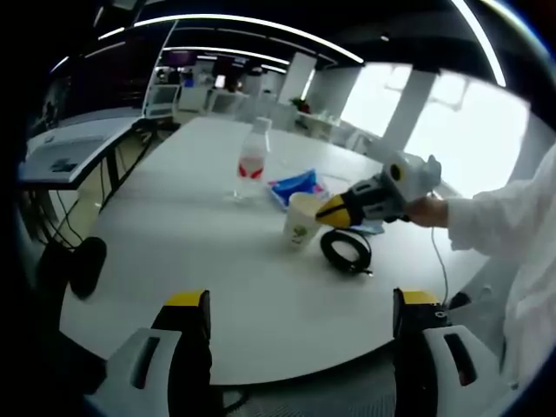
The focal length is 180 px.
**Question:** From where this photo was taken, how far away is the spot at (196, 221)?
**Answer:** About 29.6 cm

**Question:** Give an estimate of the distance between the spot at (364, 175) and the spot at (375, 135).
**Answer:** About 288.0 cm

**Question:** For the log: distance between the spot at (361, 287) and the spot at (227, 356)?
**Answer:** About 24.6 cm

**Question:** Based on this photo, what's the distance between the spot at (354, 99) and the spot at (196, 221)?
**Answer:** About 466.0 cm

